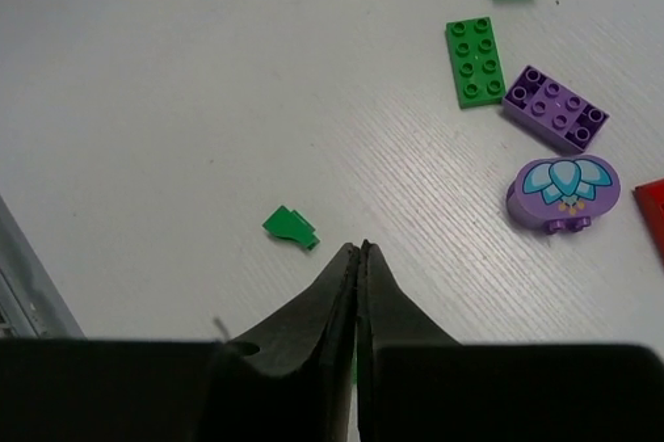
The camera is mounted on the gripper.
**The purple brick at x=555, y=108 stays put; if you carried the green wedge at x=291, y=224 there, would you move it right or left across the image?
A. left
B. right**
B. right

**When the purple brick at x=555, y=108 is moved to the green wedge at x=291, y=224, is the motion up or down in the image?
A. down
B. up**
A. down

